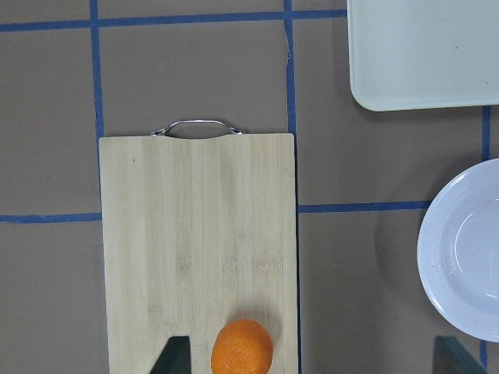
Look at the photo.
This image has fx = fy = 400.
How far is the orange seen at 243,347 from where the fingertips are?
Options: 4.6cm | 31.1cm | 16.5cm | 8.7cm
31.1cm
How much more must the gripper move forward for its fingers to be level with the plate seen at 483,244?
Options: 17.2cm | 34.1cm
34.1cm
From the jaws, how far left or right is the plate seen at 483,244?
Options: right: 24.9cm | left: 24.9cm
right: 24.9cm
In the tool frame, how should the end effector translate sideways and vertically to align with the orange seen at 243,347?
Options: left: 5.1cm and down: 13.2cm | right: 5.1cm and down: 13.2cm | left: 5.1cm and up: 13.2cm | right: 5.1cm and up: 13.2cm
left: 5.1cm and down: 13.2cm
